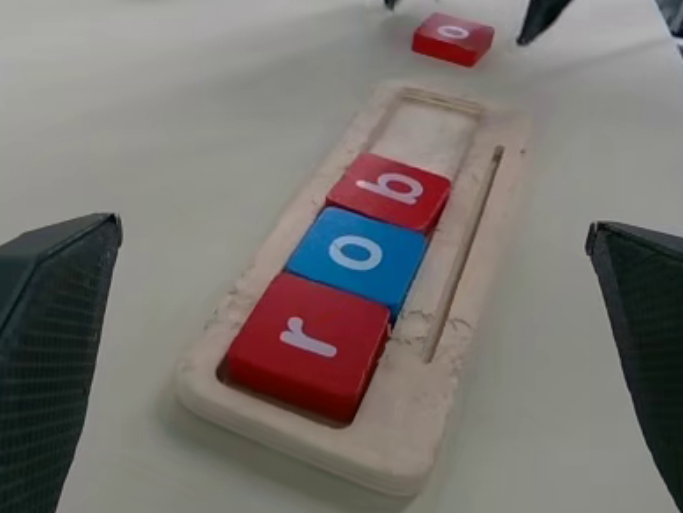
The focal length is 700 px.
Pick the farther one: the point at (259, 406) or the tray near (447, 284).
The tray near (447, 284).
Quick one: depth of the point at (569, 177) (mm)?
Around 273 millimetres.
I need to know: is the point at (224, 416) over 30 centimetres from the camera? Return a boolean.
False
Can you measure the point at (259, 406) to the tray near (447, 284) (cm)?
Around 7 centimetres.
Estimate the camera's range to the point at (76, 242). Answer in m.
Around 0.08 metres.
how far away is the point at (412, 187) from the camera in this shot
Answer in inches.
Around 9 inches.
